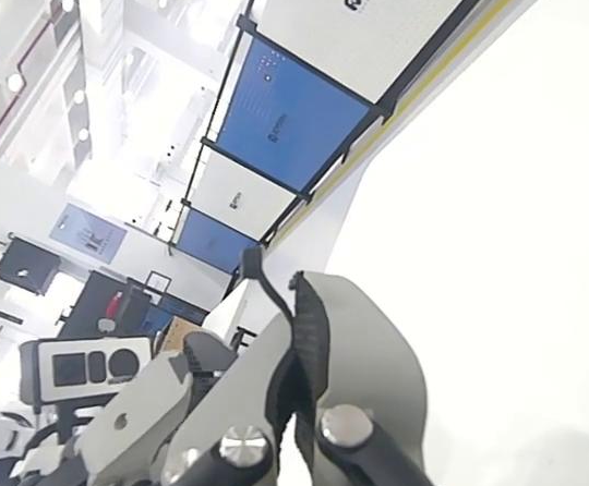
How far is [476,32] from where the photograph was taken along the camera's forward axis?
7.785ft

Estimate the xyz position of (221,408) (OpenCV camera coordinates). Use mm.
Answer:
(-15, 35, 100)

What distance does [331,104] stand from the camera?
3.146 meters

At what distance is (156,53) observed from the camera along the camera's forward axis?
5844mm

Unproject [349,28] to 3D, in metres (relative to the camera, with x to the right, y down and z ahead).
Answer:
(0.302, -1.087, 2.694)

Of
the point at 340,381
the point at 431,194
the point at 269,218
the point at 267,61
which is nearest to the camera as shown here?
the point at 340,381

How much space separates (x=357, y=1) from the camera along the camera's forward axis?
256.7cm

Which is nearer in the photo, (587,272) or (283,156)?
(587,272)

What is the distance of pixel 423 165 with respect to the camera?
1.804 ft

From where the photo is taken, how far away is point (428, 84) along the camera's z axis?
2678 mm

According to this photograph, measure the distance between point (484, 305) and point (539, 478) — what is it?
0.131 m

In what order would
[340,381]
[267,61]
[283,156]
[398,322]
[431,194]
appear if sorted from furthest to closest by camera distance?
[283,156] → [267,61] → [431,194] → [398,322] → [340,381]

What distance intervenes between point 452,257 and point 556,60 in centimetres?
17.4

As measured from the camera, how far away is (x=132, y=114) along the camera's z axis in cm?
586.9

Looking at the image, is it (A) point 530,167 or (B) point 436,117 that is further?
(B) point 436,117

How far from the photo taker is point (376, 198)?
65.1cm

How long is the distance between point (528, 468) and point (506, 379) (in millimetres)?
57

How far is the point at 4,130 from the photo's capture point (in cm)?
500.4

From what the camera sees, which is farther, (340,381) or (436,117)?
(436,117)

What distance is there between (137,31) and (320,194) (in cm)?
329.5

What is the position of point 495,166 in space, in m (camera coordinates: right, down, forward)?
(0.167, -0.060, 0.402)

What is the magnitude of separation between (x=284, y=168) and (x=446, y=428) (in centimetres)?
353.6

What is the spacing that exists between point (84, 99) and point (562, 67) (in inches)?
240.05
